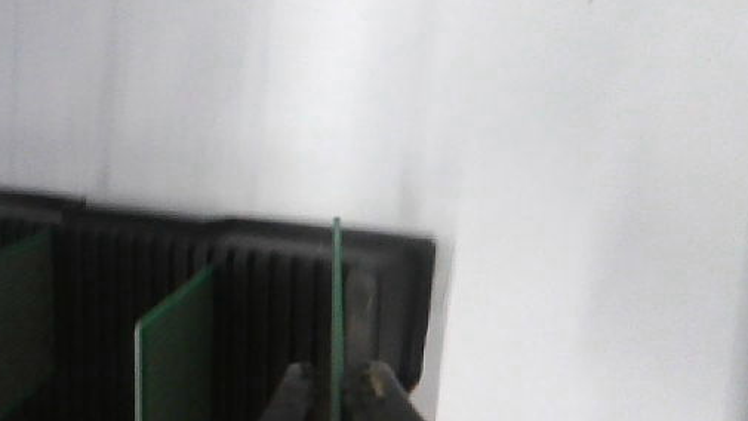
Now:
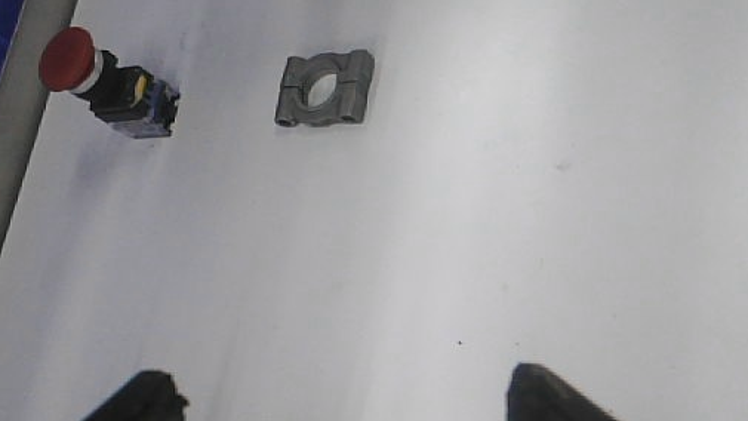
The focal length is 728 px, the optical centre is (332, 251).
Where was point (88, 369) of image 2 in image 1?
out of view
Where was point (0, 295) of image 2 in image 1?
out of view
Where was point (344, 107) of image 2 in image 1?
out of view
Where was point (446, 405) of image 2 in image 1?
[360, 2]
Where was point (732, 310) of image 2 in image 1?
out of view
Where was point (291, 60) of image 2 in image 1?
out of view
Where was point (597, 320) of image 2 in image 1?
out of view
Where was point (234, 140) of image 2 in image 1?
out of view
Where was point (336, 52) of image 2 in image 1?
out of view
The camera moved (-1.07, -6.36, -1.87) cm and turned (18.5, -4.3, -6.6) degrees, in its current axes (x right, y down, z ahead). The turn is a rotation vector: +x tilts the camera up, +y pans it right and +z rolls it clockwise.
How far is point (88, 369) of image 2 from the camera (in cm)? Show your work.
In image 1: out of view, so can't triangulate
Estimated depth ≈ 41.5 cm
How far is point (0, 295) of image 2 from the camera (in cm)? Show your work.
In image 1: out of view, so can't triangulate
Estimated depth ≈ 47.0 cm
